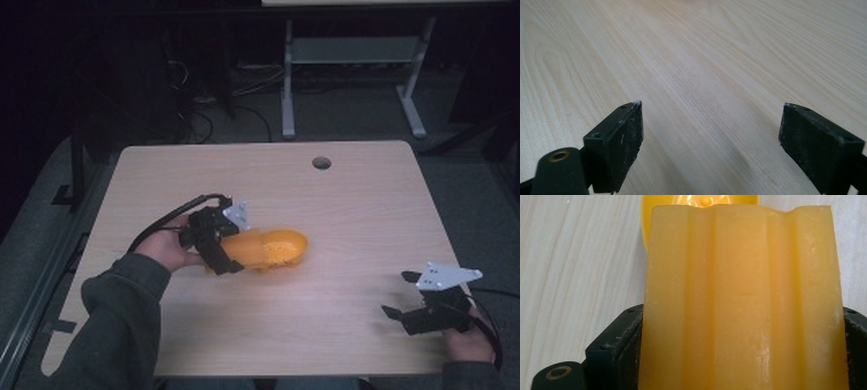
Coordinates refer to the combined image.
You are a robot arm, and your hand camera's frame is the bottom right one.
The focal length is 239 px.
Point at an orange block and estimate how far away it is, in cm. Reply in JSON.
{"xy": [742, 330], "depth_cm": 7.5}
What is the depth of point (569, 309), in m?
0.21
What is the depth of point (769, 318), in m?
0.07
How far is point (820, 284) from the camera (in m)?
0.08
